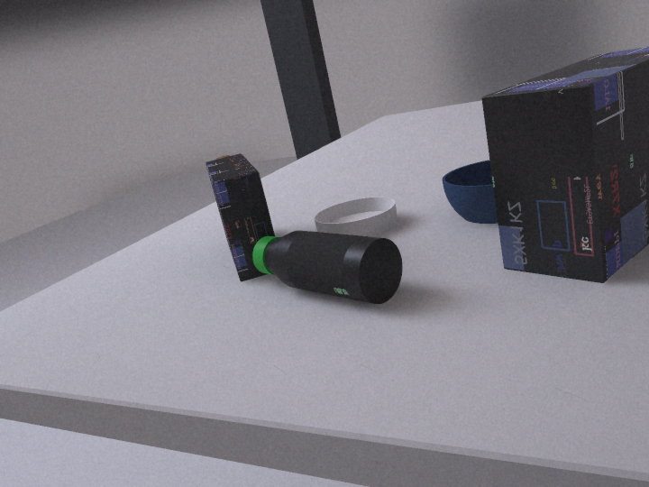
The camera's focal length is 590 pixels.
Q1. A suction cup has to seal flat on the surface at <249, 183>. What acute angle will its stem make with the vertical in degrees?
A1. approximately 90 degrees

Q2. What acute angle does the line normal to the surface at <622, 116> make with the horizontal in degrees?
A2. approximately 0 degrees

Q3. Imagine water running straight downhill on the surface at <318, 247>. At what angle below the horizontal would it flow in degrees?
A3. approximately 34 degrees

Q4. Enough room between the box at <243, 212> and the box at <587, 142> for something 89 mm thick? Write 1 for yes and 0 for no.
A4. 1

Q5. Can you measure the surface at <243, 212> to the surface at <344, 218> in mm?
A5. approximately 141 mm

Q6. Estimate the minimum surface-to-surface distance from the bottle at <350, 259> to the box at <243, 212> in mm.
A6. approximately 9 mm

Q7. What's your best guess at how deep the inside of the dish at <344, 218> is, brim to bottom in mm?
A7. approximately 14 mm

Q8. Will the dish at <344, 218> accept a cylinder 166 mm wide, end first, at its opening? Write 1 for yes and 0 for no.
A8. 0

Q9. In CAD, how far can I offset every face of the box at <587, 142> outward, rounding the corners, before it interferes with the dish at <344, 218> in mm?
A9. approximately 145 mm

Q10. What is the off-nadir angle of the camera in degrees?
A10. approximately 73 degrees

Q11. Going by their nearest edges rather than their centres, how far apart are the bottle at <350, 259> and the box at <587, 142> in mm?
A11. approximately 66 mm

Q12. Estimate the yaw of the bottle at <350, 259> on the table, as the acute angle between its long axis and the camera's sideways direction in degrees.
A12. approximately 45 degrees

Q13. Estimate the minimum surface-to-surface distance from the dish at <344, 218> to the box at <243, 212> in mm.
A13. approximately 45 mm

